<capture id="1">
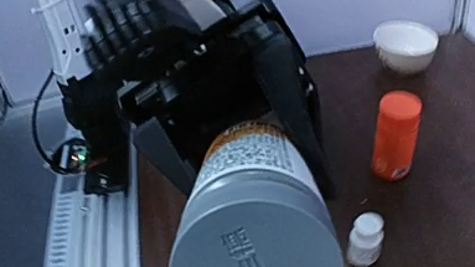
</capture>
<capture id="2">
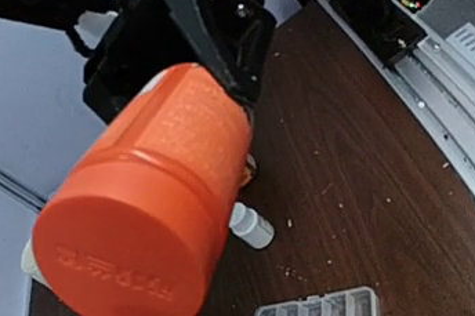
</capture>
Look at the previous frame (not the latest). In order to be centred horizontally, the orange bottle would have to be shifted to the left.
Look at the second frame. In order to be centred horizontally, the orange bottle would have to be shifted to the right.
